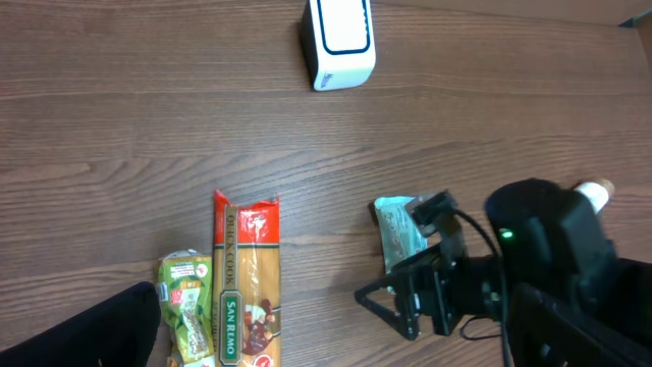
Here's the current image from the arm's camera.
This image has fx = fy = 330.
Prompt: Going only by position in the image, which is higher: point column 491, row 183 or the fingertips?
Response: point column 491, row 183

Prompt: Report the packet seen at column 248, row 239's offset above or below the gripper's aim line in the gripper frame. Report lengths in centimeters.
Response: 15.5 down

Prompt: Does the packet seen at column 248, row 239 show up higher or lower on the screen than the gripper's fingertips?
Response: higher

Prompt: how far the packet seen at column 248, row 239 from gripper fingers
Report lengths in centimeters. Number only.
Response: 30.7

